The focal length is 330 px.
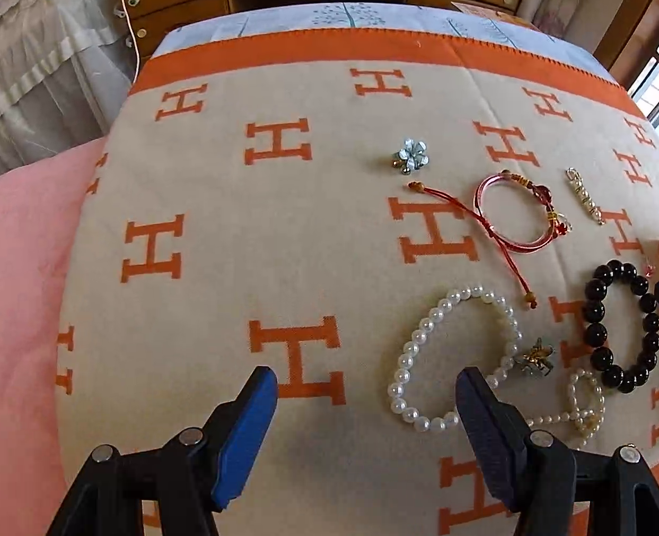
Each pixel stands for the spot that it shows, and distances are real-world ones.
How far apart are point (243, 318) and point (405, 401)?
93mm

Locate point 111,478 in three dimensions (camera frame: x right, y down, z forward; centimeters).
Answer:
(-5.5, 4.8, 5.3)

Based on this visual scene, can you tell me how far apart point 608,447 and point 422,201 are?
0.667 ft

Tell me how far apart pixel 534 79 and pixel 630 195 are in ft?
0.53

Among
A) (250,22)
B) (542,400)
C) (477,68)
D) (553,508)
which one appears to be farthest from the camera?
(250,22)

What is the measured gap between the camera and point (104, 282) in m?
0.18

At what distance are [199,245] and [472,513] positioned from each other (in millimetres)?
214

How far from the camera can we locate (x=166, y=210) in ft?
0.64

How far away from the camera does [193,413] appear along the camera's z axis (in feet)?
0.48

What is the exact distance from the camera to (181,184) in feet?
0.67

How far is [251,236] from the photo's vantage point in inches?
7.29

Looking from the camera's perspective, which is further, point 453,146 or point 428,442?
point 453,146

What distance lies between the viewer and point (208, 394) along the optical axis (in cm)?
15.1

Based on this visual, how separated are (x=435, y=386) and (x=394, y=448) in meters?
0.04

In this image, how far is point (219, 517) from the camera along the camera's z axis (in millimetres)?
124

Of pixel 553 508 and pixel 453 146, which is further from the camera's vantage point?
pixel 453 146

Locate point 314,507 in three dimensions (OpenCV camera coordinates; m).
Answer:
(-0.010, 0.115, 0.127)

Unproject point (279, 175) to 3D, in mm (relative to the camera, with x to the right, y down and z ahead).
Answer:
(-32, -59, 202)

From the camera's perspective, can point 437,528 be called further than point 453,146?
No

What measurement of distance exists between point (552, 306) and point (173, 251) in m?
0.23

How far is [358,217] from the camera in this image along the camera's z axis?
0.19 metres

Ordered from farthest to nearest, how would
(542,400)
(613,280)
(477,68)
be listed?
(477,68) > (613,280) > (542,400)

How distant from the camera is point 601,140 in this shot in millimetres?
228
